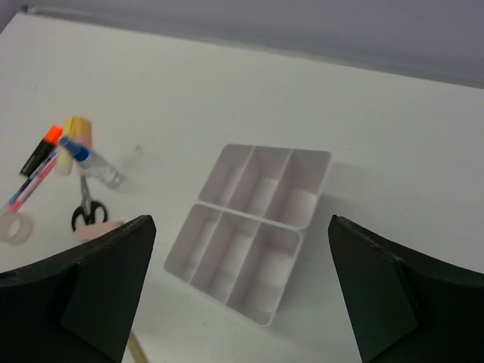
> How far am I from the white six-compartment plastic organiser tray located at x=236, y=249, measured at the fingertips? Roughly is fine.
The gap is 287 mm.
